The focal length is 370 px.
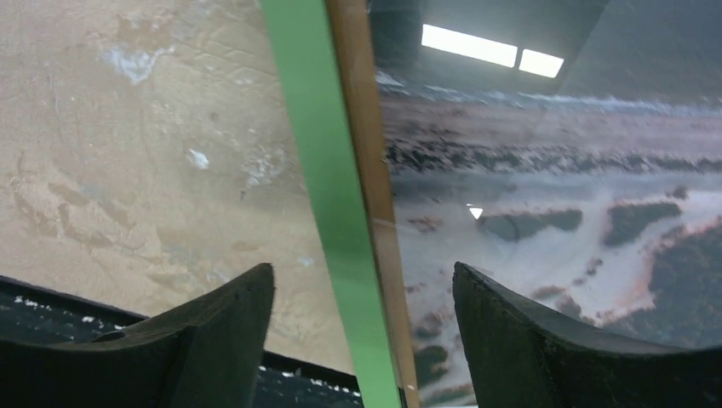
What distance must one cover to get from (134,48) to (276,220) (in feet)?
0.306

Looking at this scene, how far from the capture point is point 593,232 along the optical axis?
0.571 feet

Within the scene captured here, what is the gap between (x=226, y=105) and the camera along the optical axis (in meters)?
0.158

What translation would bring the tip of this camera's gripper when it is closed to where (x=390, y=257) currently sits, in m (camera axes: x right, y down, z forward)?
(0.013, -0.002, 0.037)

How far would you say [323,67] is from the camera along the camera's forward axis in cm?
13.0

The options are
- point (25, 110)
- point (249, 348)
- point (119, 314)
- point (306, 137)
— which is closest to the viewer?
point (249, 348)

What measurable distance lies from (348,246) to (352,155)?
4.1 centimetres

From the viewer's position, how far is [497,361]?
9.8cm

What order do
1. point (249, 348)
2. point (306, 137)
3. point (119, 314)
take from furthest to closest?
point (119, 314) → point (306, 137) → point (249, 348)

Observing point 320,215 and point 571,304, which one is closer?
point 320,215

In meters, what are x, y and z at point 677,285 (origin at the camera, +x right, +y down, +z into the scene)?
(0.157, 0.039, 0.185)

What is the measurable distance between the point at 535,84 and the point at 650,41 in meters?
0.043

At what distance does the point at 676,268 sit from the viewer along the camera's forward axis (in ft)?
0.593

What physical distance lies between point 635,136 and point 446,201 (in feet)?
0.271

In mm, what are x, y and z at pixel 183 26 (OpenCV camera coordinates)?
(-73, -73, 145)

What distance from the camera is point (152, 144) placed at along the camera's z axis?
0.168 m

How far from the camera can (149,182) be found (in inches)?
6.93

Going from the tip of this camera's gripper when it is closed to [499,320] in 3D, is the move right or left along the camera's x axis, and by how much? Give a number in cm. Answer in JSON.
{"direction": "right", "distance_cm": 3.6}

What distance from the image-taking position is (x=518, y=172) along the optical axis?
0.534 feet

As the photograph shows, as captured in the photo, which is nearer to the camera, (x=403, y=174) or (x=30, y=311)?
(x=403, y=174)

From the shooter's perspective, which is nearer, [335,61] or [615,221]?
[335,61]

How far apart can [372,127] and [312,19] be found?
0.048 m

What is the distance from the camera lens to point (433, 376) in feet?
0.720

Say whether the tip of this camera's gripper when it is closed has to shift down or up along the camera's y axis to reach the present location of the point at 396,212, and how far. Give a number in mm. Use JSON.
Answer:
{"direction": "up", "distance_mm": 25}

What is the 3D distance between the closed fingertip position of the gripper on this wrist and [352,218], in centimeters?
2.4

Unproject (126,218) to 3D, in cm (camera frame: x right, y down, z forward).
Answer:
(-12.2, 0.5, 18.6)

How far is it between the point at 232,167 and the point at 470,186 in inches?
4.31
